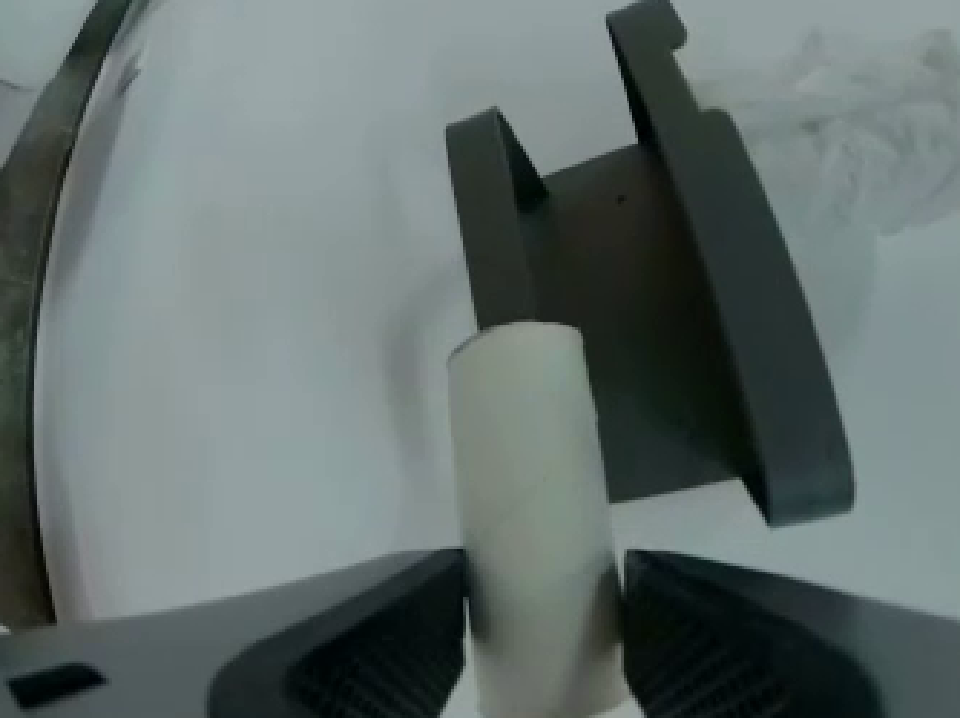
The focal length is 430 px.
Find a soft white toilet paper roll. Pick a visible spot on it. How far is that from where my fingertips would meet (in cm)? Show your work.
Where the fingertips would meet: at (517, 537), depth ≈ 10.7 cm
Soft white toilet paper roll: at (527, 443), depth ≈ 10.0 cm
Ahead = object depth − fingertip depth = 10.0 − 10.7 = -0.7 cm
Right of the fingertips ≈ 0.3 cm
Down from the fingertips ≈ -2.7 cm
Total distance = √(ahead² + right² + down²) = √((-0.7)² + 0.3² + (-2.7)²) = 2.8 cm
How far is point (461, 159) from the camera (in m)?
0.14
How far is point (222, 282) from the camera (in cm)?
30.0
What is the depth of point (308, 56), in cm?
31.9
